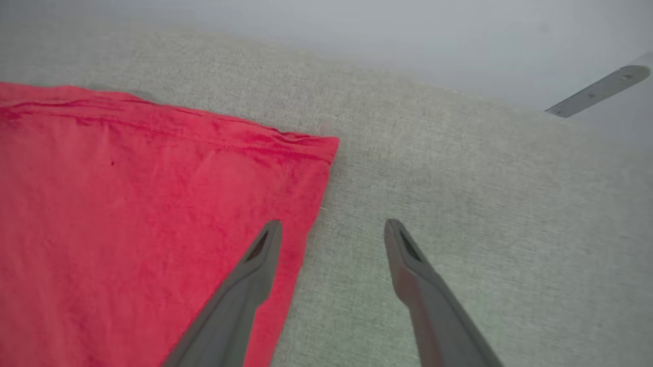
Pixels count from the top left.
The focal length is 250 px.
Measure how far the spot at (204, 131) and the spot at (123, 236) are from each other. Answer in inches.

approx. 3.5 in

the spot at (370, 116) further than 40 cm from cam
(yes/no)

no

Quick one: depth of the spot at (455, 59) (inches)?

approx. 12.3 in

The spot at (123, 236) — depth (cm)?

approx. 16.6 cm

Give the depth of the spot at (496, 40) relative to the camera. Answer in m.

approx. 0.274 m

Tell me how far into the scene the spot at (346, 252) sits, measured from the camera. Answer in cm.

approx. 18.2 cm

